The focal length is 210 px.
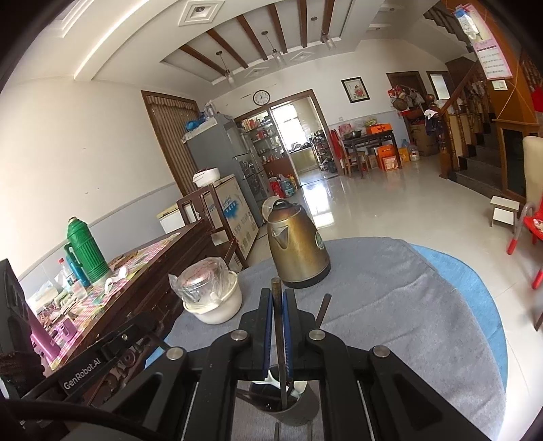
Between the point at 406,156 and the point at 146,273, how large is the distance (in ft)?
15.182

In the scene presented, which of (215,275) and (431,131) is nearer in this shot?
(215,275)

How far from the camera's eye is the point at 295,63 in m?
3.213

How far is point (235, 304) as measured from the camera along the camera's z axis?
0.551m

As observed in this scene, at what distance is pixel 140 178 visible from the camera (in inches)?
70.71

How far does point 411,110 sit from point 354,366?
17.468 ft

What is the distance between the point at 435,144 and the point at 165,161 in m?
4.848

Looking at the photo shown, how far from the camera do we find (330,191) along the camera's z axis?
136.02 inches

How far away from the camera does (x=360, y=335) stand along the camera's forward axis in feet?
1.159

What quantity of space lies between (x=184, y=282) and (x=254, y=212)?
2487 mm

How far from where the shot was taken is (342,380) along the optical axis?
0.177 ft

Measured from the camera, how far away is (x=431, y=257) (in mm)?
432

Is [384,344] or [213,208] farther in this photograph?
[213,208]

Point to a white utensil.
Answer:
(273, 381)

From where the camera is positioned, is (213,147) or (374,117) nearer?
(213,147)

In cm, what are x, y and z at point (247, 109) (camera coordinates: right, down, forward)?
(-60.3, -283.5, 391.4)

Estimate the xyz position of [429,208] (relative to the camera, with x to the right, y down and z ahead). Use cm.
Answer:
(161.9, -32.4, 173.9)

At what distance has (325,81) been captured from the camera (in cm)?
339.3
